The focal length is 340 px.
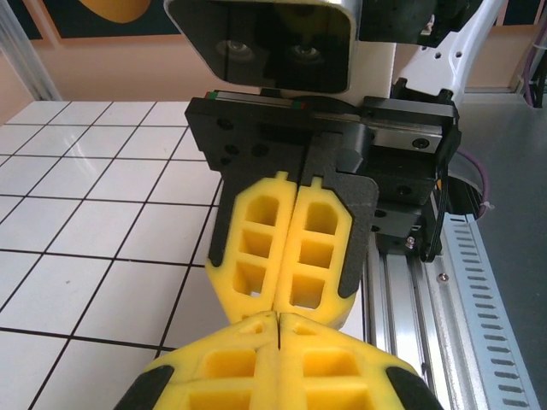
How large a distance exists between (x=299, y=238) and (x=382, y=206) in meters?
0.058

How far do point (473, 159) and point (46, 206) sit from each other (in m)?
0.621

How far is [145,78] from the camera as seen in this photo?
0.737m

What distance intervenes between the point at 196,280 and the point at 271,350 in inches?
13.11

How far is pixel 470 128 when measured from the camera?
1.811 ft

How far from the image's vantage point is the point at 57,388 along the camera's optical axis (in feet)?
1.031

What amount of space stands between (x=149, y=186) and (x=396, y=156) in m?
0.439

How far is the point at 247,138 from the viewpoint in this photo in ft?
0.433

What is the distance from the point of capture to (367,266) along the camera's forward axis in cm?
38.6

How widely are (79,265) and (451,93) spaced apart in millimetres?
461

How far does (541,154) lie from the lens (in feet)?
1.623

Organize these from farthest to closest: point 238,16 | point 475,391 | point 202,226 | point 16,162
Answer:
point 16,162 → point 202,226 → point 475,391 → point 238,16

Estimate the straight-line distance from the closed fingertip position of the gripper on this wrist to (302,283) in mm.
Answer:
22

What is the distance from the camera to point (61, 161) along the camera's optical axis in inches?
22.62

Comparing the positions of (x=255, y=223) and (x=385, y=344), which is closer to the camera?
(x=255, y=223)

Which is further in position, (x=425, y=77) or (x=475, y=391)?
(x=425, y=77)

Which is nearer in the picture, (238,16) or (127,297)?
(238,16)

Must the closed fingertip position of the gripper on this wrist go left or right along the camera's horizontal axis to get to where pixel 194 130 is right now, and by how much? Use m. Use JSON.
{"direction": "left", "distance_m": 0.032}

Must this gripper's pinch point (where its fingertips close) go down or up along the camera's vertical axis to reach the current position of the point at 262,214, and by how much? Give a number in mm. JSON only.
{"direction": "up", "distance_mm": 31}

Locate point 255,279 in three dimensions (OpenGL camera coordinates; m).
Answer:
(-0.006, -0.026, -0.118)

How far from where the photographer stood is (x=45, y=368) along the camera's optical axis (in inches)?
12.91

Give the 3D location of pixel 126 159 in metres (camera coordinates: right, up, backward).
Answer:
(-0.245, 0.080, -0.565)

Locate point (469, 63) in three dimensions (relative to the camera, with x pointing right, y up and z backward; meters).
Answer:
(0.198, 0.144, -0.336)

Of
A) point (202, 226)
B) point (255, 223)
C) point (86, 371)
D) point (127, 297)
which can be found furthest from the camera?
point (202, 226)

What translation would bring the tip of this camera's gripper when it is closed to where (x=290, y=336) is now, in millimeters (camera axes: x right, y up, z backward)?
(3, 5, 18)

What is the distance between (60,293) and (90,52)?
56.3 cm

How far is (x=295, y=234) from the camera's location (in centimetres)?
11.2
